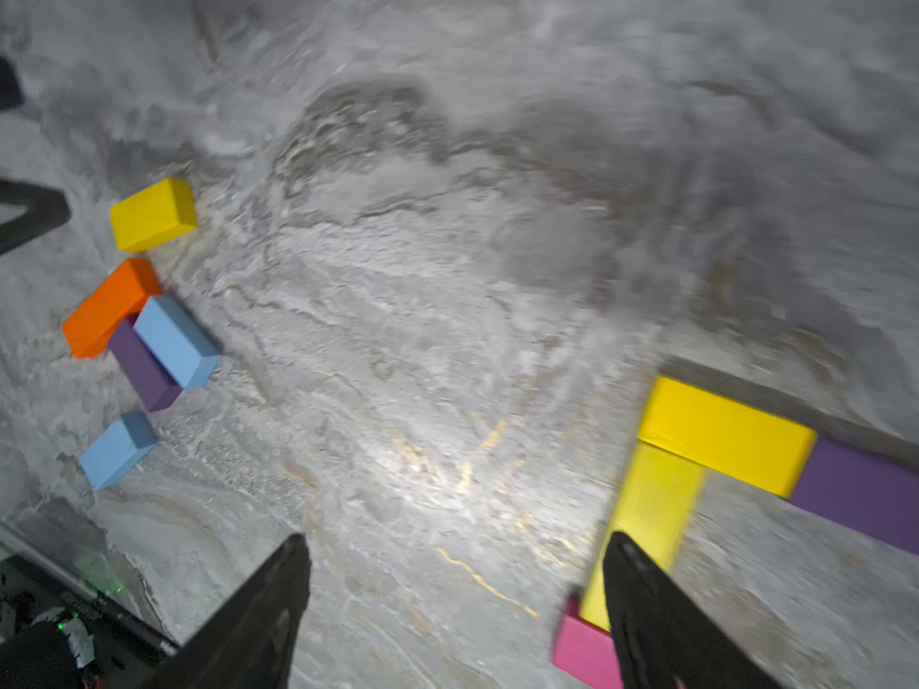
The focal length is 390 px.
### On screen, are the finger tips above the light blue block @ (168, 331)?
No

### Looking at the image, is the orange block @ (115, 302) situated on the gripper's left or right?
Left

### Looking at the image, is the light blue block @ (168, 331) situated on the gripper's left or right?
Left

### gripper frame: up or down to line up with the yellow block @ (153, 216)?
Up

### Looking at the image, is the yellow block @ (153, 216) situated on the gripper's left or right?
Left

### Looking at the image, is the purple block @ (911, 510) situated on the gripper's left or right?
Right

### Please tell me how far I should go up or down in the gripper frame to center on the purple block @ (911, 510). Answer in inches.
Down 1.6 inches

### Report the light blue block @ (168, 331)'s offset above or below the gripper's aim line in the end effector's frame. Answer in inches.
Down 1.0 inches

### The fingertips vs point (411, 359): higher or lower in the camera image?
Lower

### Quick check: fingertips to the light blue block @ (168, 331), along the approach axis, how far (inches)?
6.7 inches

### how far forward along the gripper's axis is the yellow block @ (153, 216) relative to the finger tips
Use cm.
20.2 centimeters

